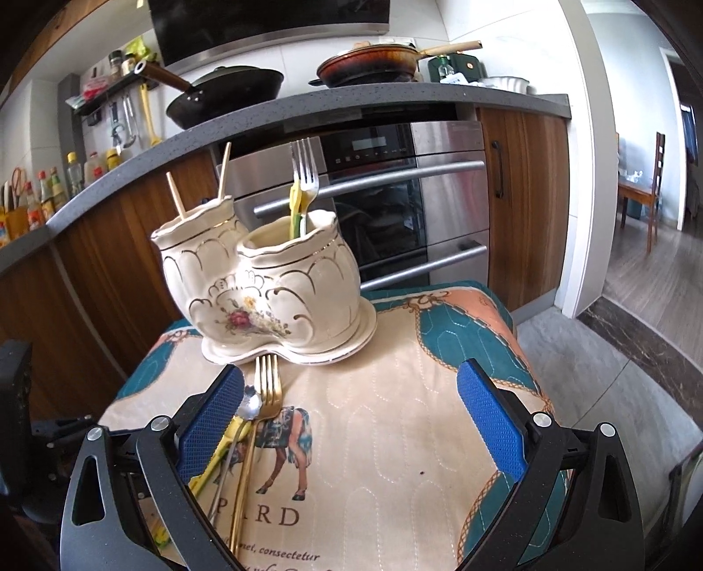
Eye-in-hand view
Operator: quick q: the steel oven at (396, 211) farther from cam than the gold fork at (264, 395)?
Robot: Yes.
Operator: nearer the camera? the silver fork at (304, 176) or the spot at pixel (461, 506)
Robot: spot at pixel (461, 506)
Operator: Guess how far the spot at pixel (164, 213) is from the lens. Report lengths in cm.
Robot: 41.8
